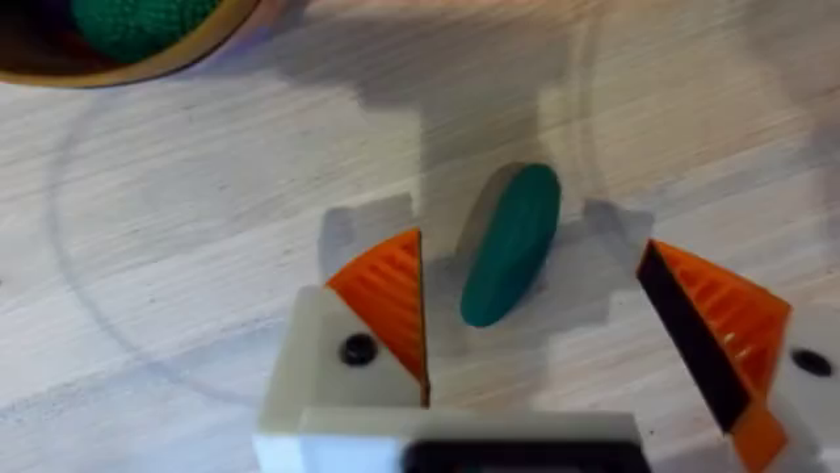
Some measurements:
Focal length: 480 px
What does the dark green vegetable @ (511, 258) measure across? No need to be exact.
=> 0.03 metres.
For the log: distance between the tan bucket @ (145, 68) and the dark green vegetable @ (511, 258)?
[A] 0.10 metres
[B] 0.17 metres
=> B
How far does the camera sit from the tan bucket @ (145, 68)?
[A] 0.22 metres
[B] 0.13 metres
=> B
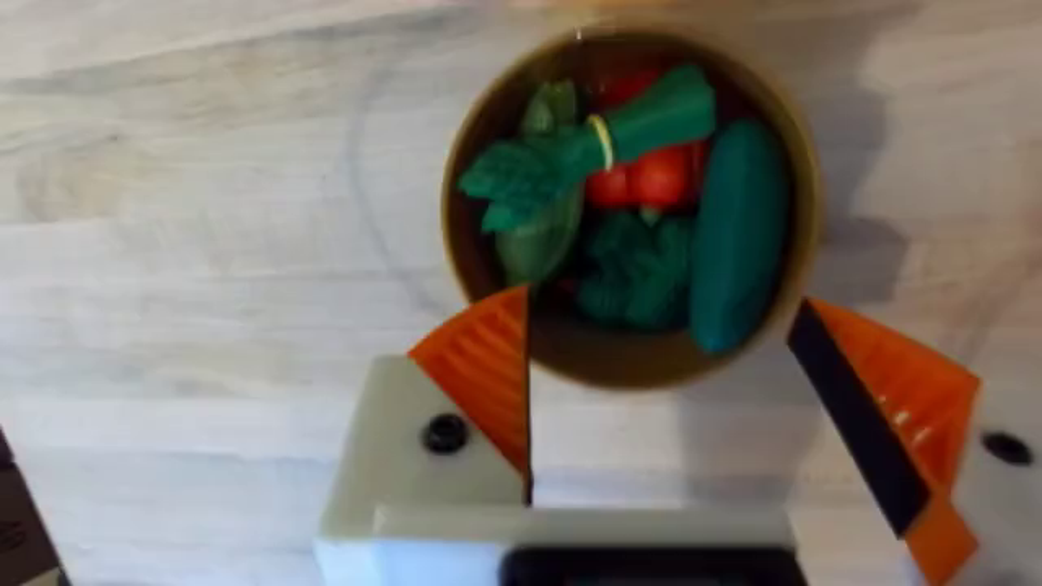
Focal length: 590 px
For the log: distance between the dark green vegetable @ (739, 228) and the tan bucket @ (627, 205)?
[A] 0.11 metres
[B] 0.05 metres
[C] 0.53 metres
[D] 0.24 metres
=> B
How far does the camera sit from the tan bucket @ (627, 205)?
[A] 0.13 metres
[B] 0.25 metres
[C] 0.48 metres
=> B
